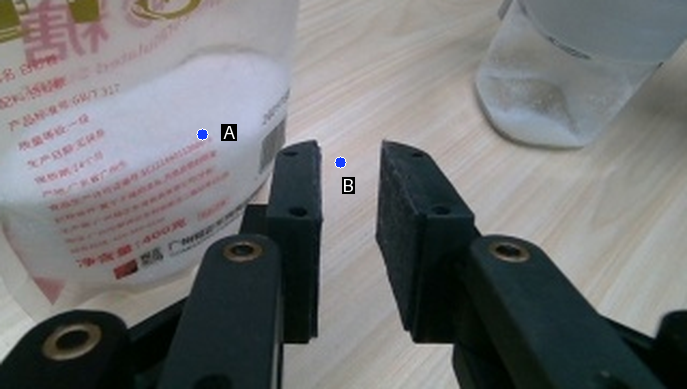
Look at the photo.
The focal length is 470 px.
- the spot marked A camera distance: 144 mm
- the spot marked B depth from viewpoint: 248 mm
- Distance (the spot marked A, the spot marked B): 112 mm
